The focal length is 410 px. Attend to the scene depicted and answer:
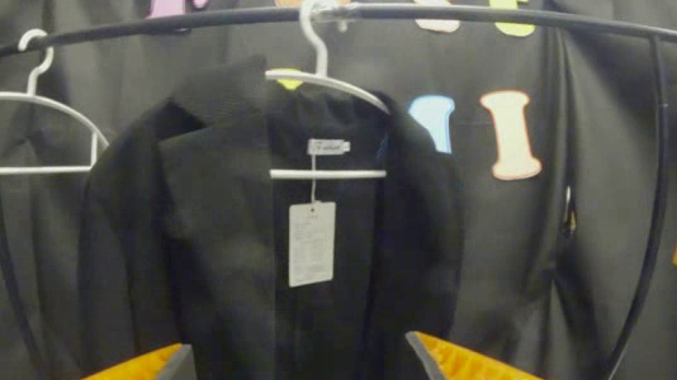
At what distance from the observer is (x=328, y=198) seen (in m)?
0.413

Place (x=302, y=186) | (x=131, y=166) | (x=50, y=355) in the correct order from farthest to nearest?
(x=50, y=355) → (x=302, y=186) → (x=131, y=166)

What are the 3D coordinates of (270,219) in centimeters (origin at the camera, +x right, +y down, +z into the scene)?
(-4.6, 2.4, 27.7)

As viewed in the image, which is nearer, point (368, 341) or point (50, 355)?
point (368, 341)

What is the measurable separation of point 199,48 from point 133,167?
102.4 centimetres

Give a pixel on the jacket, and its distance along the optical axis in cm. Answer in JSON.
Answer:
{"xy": [268, 278], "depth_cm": 27.3}

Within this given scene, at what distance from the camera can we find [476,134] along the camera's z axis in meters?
1.117

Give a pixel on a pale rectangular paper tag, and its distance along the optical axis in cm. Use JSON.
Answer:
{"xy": [312, 243], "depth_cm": 40.9}

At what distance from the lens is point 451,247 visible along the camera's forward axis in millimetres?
395

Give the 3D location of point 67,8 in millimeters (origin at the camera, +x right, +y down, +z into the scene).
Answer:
(-893, -668, 992)

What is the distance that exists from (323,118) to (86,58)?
40.76 inches

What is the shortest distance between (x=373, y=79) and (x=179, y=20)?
0.761 m

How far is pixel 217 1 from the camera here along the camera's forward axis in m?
1.130

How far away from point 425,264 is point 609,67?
103.1cm

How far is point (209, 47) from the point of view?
3.659 feet

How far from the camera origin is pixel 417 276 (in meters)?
0.410

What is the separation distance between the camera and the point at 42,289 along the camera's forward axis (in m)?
0.915

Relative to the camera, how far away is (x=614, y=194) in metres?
0.957

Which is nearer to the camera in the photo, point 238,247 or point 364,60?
point 238,247

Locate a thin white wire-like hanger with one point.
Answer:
[321, 76]
